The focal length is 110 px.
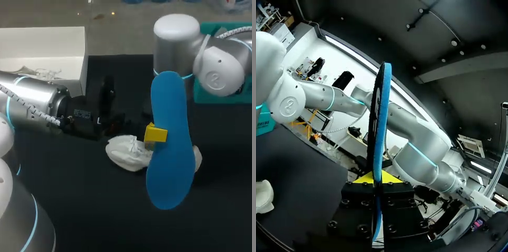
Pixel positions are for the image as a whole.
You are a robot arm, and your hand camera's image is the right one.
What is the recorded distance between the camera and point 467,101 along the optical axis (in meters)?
2.417

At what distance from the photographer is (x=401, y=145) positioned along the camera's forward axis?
11.928 ft

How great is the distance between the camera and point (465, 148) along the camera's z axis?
3.255 meters

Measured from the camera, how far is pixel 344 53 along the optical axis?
2806mm

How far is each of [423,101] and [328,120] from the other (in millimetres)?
2814

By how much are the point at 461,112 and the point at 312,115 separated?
4.722 metres

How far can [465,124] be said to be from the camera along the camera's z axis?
333.9 cm

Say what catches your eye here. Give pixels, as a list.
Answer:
- insole [380, 121]

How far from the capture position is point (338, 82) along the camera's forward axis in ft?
6.510

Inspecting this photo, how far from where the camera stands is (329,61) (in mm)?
2695

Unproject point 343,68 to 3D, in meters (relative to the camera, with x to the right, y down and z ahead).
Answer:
(-1.141, -1.733, 2.865)

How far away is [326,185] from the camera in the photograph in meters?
0.527

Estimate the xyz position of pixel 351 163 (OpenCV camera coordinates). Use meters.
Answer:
(-0.879, 1.061, 2.976)

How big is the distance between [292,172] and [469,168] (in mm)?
7450

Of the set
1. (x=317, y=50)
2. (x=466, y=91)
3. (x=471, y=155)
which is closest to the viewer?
(x=466, y=91)

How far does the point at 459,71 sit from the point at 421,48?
1146 mm

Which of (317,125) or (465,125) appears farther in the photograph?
(465,125)

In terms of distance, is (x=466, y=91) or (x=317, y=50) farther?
(x=317, y=50)
